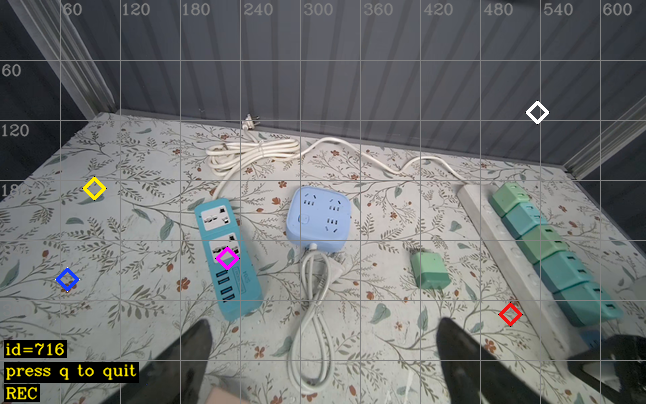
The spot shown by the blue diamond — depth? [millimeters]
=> 280
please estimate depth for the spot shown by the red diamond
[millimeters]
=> 334
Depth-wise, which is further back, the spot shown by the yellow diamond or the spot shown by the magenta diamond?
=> spot shown by the yellow diamond
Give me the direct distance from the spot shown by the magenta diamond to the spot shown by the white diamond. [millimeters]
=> 718
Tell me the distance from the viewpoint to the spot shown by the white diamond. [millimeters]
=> 531
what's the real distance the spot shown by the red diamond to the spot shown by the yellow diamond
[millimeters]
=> 667
